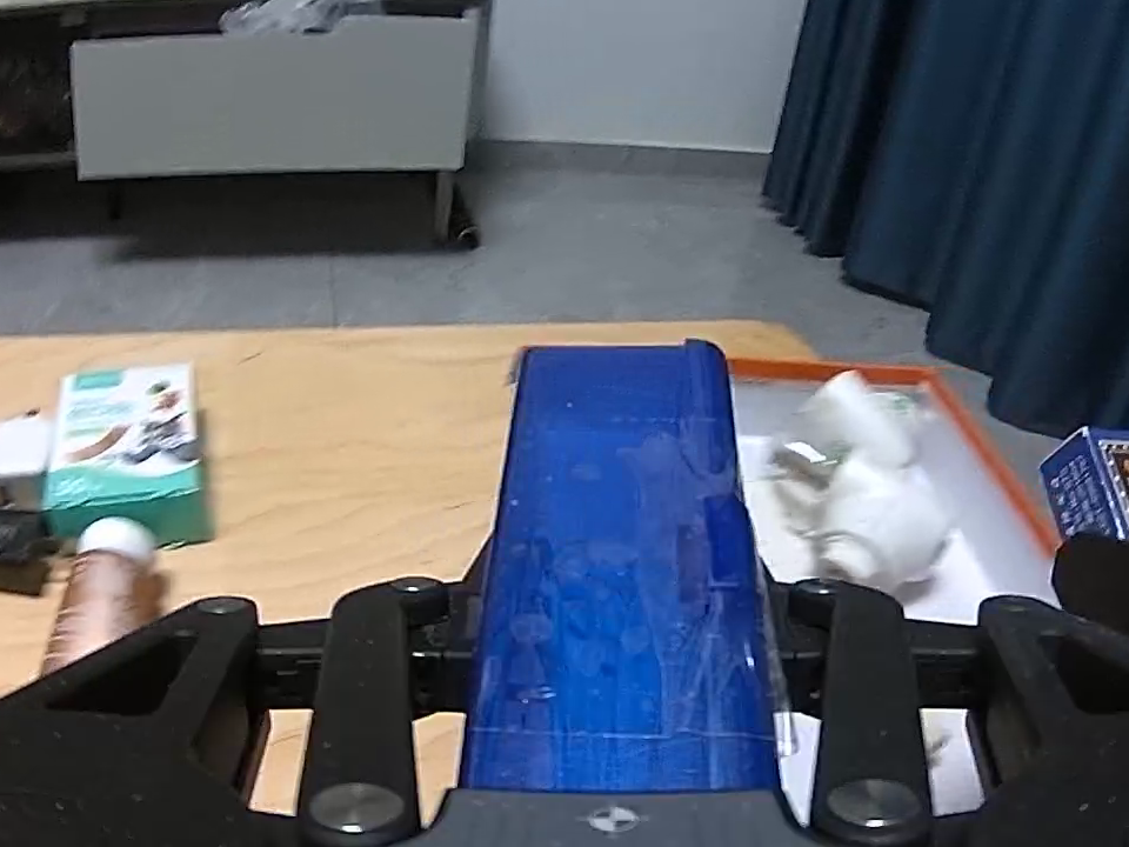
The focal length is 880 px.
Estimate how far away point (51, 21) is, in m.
1.09
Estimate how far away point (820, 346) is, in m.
1.40
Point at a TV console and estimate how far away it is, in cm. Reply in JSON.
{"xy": [271, 107], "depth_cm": 115.8}
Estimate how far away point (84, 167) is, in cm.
109.6
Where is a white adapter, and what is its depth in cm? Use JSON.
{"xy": [8, 466], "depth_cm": 31.3}
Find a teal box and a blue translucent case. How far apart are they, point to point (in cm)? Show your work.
Teal box: at (129, 454), depth ≈ 33.2 cm
Blue translucent case: at (623, 578), depth ≈ 9.6 cm
Gap in the image plane ≈ 20.9 cm
Depth gap = 33.2 - 9.6 = 23.6 cm
Straight-line distance = sqrt(gap in the image plane^2 + depth gap^2) = sqrt(20.9^2 + 23.6^2) = 31.5 cm
